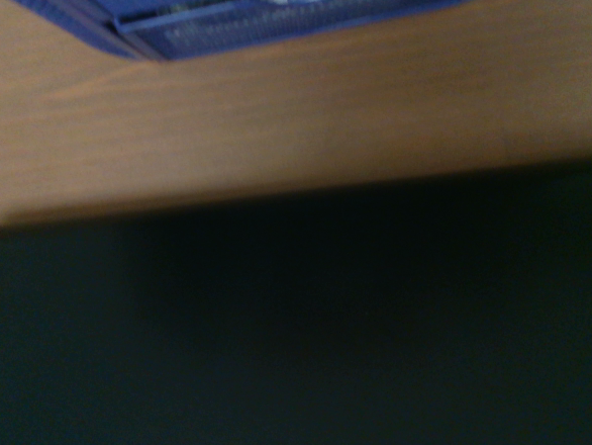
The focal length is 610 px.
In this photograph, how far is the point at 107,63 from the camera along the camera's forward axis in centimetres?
24.8

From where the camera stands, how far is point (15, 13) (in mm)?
251

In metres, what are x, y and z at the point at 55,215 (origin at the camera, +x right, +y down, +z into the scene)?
(-0.101, -0.003, 0.257)

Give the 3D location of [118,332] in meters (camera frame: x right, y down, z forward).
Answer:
(-0.065, 0.041, 0.226)

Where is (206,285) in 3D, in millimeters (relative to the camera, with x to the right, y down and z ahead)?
(-33, 23, 225)

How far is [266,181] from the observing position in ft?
0.816

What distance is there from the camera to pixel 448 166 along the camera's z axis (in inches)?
9.52

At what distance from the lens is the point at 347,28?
0.237 metres

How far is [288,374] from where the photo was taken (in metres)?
0.214

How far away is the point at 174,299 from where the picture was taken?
226 mm

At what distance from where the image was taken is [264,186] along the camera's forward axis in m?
0.249

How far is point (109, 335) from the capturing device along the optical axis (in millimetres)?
226
